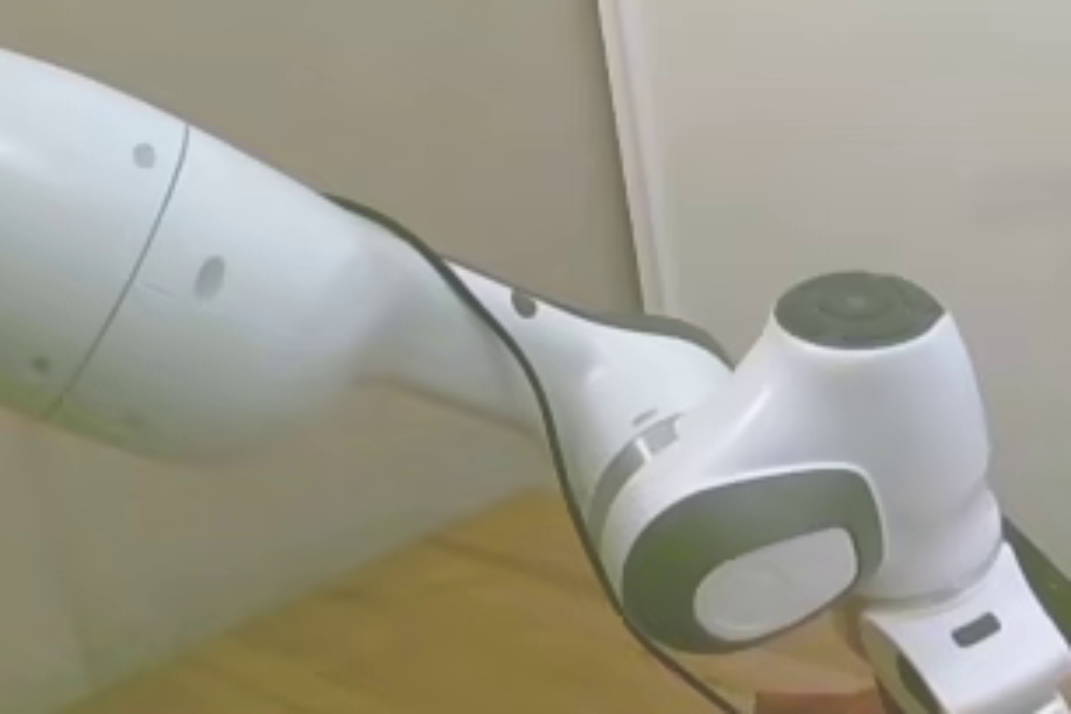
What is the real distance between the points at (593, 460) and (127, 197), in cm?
24.2
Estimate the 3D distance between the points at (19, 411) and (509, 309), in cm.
21.5
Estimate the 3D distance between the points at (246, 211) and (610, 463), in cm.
20.3
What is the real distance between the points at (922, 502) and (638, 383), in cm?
13.7
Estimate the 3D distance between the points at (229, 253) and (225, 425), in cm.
5.7
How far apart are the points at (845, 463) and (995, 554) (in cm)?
10.4
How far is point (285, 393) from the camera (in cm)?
45.0
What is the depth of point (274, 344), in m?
0.439
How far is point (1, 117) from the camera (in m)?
0.397
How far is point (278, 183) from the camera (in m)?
0.460
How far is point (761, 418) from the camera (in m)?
0.552
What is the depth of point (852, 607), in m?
0.620
